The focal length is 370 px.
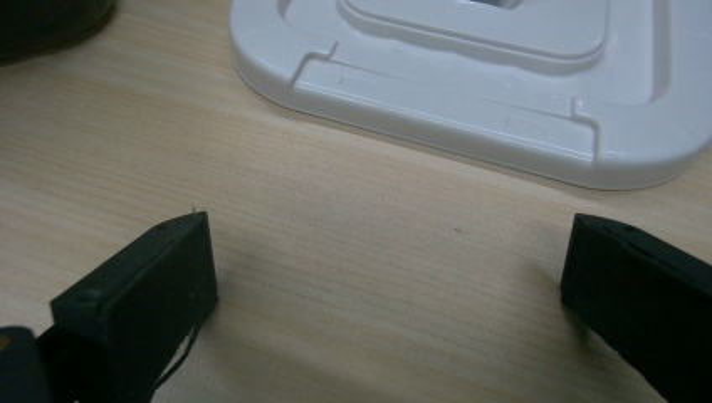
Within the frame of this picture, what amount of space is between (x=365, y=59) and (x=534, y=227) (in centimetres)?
7.6

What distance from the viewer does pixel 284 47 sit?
0.121 metres

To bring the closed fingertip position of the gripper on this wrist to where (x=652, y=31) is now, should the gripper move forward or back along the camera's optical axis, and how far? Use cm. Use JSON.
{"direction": "forward", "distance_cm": 2.0}

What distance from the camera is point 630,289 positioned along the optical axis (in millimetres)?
66

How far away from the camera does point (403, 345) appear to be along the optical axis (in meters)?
0.090

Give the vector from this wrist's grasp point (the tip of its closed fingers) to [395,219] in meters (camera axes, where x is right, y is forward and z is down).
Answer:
(0.003, -0.006, -0.001)

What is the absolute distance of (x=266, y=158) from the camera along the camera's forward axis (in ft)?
0.380

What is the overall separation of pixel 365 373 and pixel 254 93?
0.320 feet

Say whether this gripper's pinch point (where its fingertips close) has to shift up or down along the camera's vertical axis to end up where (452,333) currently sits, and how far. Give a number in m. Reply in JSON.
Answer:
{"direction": "down", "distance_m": 0.027}

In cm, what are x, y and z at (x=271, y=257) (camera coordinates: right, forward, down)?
(-2.3, 10.1, 1.6)

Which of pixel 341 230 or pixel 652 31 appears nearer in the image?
pixel 341 230

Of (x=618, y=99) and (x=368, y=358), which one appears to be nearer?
(x=368, y=358)

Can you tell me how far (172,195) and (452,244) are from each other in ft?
0.276

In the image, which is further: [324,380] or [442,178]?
[442,178]

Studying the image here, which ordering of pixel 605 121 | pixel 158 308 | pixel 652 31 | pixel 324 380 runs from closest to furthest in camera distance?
1. pixel 158 308
2. pixel 324 380
3. pixel 605 121
4. pixel 652 31

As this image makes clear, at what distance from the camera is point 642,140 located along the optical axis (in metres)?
0.104

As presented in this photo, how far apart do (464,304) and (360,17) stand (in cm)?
10.2

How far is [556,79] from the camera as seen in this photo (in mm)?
123

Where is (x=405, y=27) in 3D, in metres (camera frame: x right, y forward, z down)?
(0.018, 0.127, -0.060)

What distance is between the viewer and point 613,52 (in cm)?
12.7

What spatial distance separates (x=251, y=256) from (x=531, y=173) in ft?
0.288

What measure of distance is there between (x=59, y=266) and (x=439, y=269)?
0.341 feet

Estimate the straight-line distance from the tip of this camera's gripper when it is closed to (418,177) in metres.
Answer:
0.018

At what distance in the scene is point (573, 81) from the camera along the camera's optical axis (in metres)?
0.123

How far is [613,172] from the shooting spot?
4.09 inches

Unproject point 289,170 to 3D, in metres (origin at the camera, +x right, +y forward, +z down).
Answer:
(-0.020, 0.114, -0.010)

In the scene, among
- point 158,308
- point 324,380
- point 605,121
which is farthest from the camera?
point 605,121
